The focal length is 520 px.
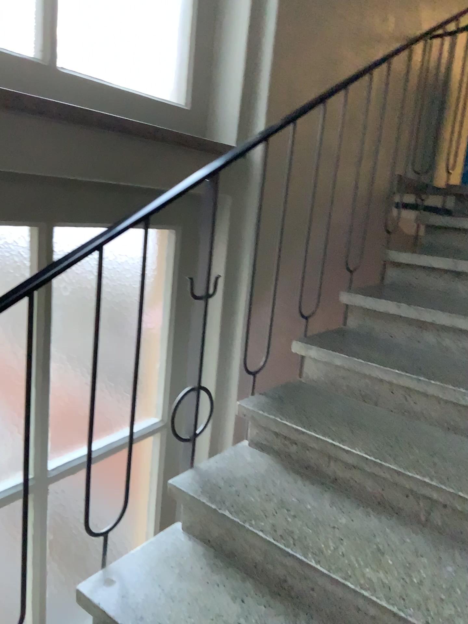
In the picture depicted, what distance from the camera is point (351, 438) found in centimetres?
157

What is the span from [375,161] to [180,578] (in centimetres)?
211

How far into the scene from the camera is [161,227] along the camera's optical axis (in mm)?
2012

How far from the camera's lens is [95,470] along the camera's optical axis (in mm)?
1494

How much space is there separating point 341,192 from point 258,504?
165 cm

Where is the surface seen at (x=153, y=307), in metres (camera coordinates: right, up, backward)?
(-0.32, -0.01, -2.09)

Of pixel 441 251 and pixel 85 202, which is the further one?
pixel 441 251

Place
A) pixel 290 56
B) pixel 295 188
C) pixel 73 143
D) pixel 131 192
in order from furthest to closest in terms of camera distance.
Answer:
pixel 295 188 > pixel 290 56 > pixel 131 192 > pixel 73 143

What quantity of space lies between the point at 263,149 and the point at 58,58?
868 mm

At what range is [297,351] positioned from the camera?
1946 millimetres

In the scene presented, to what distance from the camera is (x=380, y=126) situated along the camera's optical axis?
8.89 ft

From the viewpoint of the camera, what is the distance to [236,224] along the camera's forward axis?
2.11 m

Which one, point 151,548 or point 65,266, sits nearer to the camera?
point 65,266

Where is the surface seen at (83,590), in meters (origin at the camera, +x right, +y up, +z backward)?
(-0.38, -0.72, -1.31)

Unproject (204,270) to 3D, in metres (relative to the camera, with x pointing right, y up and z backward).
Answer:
(-0.08, 0.10, -1.51)

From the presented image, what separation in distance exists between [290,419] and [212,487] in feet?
1.07

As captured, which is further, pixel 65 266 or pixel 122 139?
pixel 122 139

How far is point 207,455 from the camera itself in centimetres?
219

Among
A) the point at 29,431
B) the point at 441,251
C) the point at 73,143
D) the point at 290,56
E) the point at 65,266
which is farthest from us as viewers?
the point at 441,251

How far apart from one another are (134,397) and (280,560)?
569mm

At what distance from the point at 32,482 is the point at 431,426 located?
1260mm

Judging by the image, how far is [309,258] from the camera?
2461 millimetres

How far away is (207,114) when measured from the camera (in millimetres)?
2078
